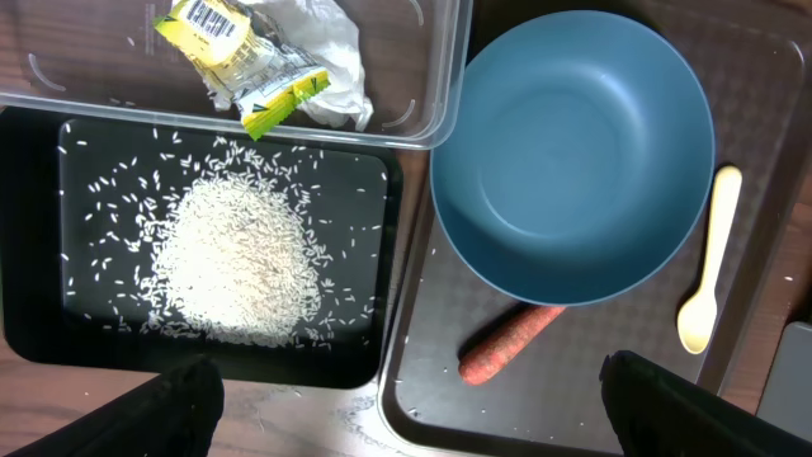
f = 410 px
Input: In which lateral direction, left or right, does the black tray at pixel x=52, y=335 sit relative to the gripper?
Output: Left.
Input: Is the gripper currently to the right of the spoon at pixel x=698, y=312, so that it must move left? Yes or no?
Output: No.
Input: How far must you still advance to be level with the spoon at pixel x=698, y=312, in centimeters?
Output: About 21.7 cm.
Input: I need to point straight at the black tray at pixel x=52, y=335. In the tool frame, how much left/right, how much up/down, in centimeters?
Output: Left 27.8 cm / down 14.3 cm.
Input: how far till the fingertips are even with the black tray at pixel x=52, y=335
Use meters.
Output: About 0.177 m.
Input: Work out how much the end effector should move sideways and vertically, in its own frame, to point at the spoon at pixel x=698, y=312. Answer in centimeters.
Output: Right 25.2 cm / down 15.0 cm.
